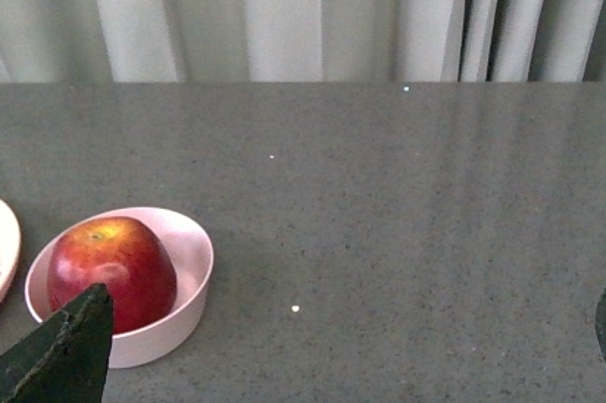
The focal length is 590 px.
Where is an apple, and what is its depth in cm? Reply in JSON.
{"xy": [115, 250], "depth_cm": 35.2}
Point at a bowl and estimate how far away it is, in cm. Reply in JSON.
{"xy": [186, 241], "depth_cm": 42.2}
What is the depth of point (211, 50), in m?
0.727
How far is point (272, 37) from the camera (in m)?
0.687
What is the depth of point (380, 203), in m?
0.513
